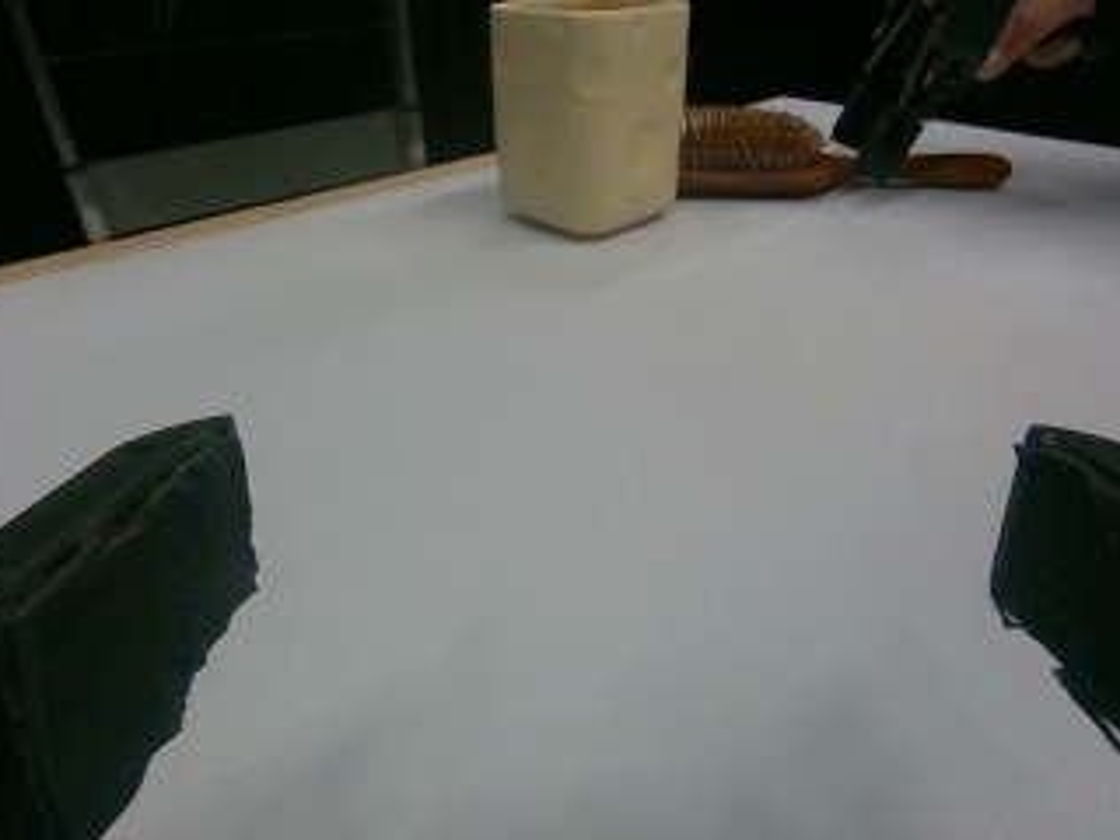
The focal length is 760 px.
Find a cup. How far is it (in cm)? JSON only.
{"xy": [589, 54], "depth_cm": 35.6}
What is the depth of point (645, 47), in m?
0.372
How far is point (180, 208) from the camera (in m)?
1.639
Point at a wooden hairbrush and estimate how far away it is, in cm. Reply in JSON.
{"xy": [754, 152], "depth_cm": 45.4}
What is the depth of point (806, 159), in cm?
45.5
